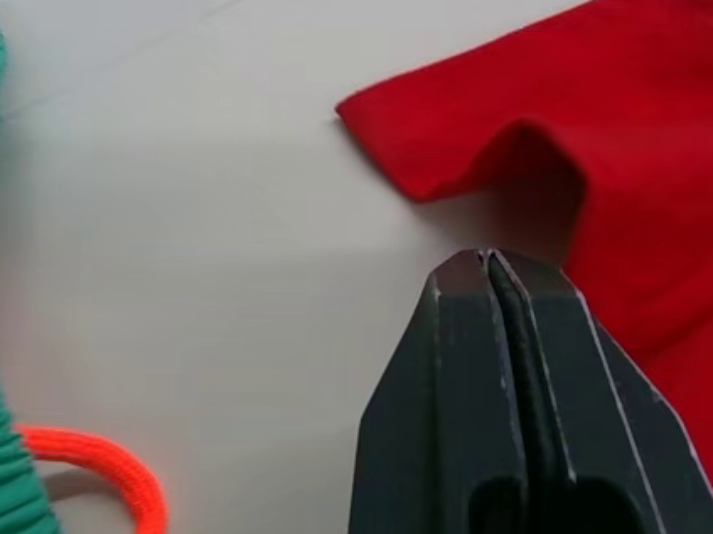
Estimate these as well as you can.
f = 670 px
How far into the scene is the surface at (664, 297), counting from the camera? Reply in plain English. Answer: In this image, the depth of the surface at (664, 297) is roughly 11.6 cm.
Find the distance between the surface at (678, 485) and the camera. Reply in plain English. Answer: The surface at (678, 485) lies at roughly 5.6 cm from the camera.
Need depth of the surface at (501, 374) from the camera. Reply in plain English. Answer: Along the camera's viewing axis, the surface at (501, 374) is 6.3 cm out.
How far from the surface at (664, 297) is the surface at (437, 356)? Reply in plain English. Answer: The real-world distance between the surface at (437, 356) and the surface at (664, 297) is approximately 7.0 cm.
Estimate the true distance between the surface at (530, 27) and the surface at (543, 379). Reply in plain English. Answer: The actual distance between the surface at (530, 27) and the surface at (543, 379) is close to 14.1 cm.
